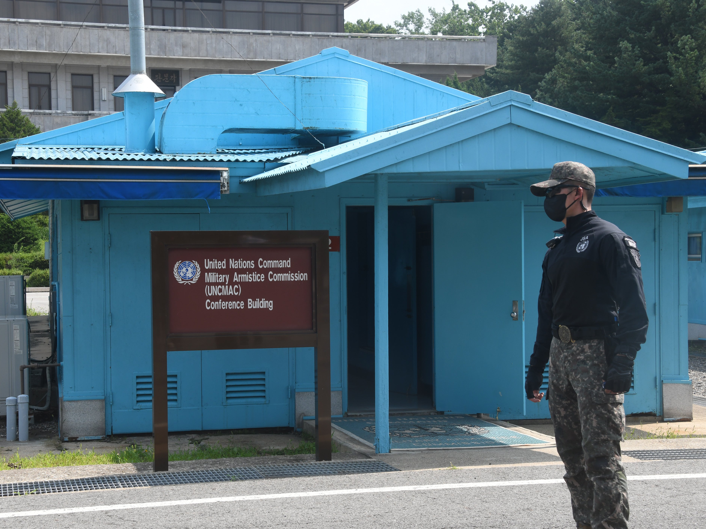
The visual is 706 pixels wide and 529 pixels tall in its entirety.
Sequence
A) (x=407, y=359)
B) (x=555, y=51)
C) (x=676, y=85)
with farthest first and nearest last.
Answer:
(x=555, y=51) > (x=676, y=85) > (x=407, y=359)

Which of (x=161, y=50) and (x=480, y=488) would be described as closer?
(x=480, y=488)

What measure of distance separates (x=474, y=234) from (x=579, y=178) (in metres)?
4.48

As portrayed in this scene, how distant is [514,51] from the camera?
1606 inches

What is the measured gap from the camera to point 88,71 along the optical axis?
39.3 m

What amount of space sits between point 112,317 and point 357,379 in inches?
178

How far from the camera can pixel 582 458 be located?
4.11m

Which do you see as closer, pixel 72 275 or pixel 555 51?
pixel 72 275

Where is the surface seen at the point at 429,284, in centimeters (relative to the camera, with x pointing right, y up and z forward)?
(106, -28, 1032)

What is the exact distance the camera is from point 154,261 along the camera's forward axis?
6.23 m

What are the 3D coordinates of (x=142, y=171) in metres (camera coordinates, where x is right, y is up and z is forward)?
(-2.06, 0.92, 7.23)

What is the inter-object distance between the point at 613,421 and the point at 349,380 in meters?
7.76

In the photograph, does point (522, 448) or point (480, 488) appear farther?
point (522, 448)

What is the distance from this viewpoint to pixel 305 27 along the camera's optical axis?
4241cm

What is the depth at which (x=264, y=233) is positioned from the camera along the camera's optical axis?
21.4 ft

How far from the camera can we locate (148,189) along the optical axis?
23.5 feet

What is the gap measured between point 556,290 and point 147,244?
543 centimetres

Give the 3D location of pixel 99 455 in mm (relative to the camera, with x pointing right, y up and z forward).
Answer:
(-2475, -1873, 7224)

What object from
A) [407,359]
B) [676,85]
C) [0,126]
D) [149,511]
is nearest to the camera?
[149,511]

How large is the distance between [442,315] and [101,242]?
158 inches

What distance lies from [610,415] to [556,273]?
2.76ft

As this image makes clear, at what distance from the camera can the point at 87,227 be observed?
26.8ft

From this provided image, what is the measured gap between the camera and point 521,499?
5.22m
